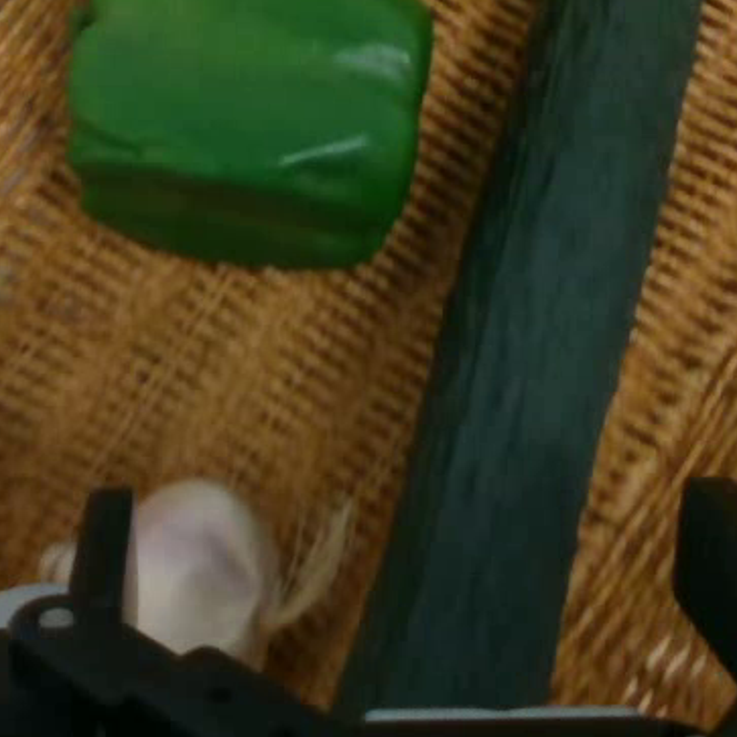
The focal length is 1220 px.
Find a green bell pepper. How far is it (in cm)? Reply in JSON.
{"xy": [250, 63], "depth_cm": 26.5}
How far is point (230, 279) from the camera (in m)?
0.309
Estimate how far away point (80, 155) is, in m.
0.273
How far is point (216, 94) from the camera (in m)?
0.264
